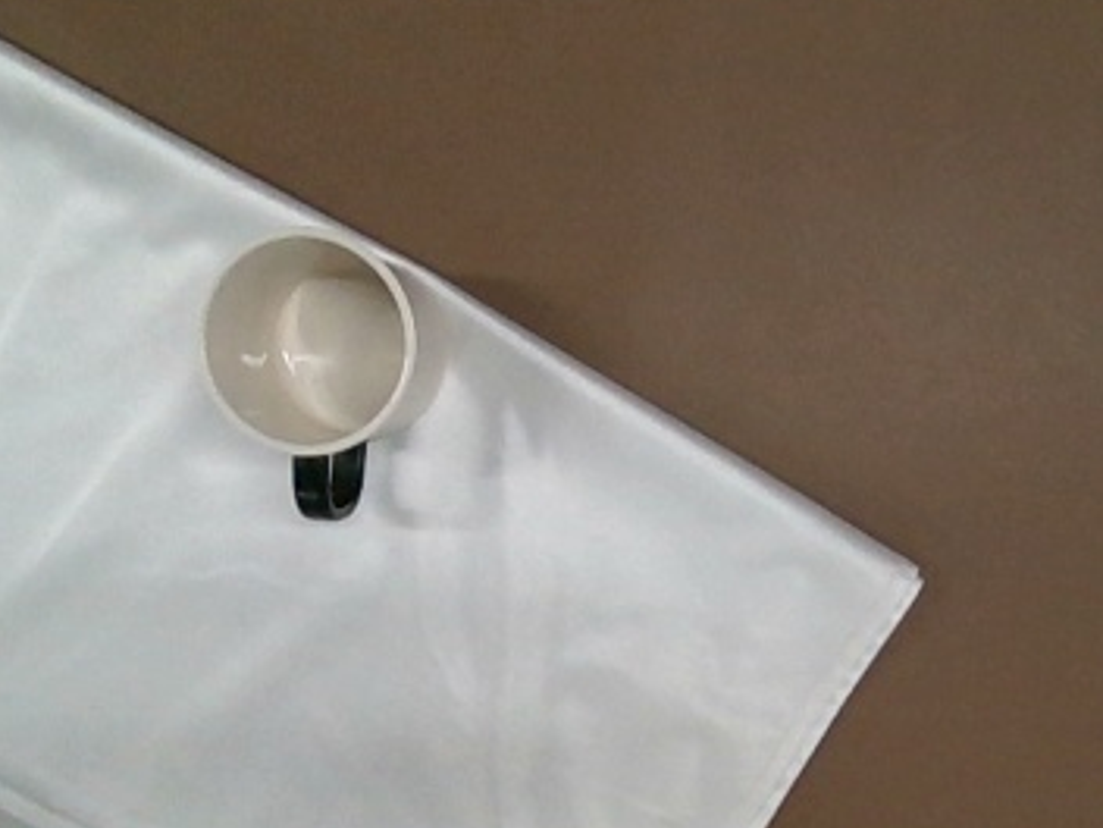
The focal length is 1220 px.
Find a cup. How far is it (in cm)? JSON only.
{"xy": [324, 352], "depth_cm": 59.5}
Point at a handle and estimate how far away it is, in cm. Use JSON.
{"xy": [324, 478], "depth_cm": 57.7}
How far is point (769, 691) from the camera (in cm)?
61.2
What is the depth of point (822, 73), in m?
0.583
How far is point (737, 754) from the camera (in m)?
0.615
